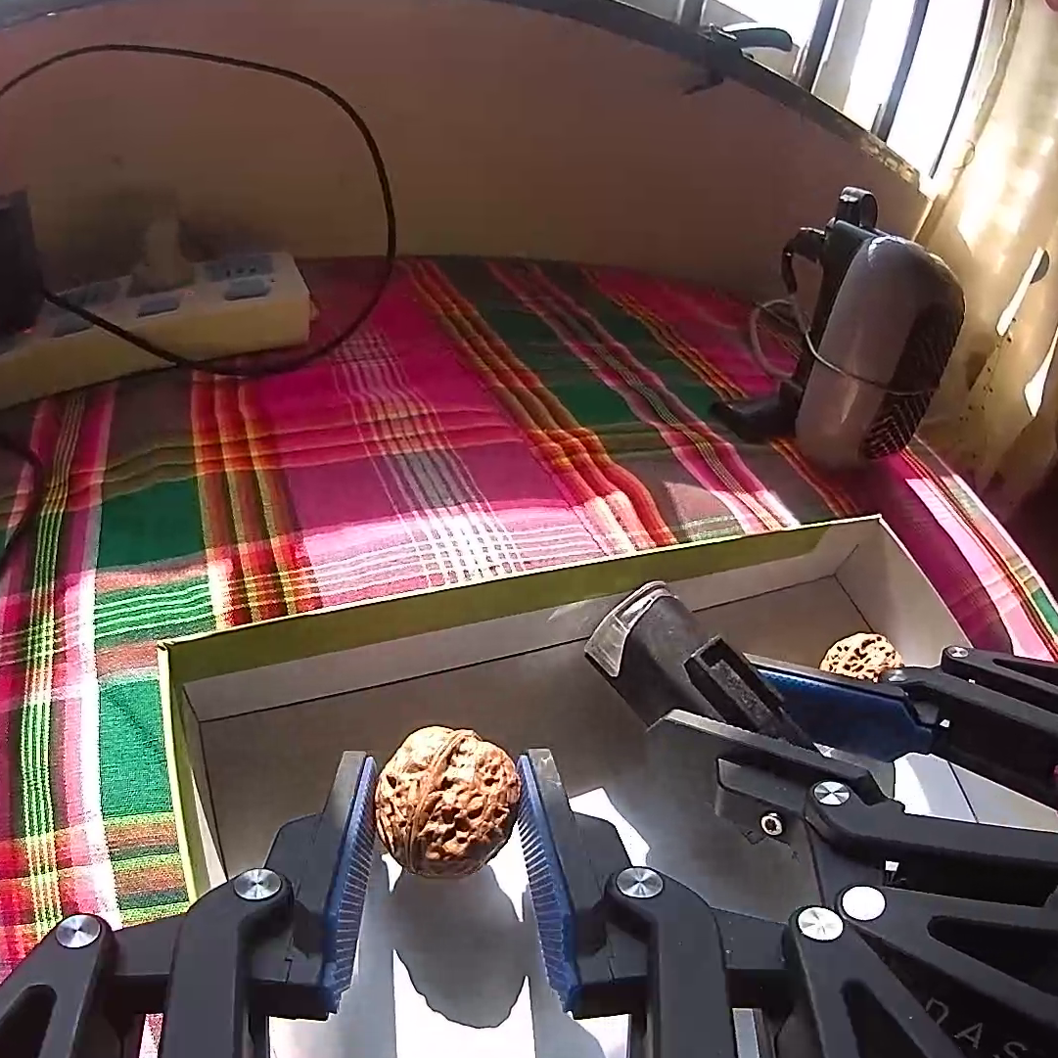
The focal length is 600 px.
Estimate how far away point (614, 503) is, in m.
0.217
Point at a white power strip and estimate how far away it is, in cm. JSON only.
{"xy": [239, 301], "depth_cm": 23.6}
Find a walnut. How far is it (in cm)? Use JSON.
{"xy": [445, 801], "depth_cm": 10.7}
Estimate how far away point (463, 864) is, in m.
0.107
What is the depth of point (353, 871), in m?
0.088
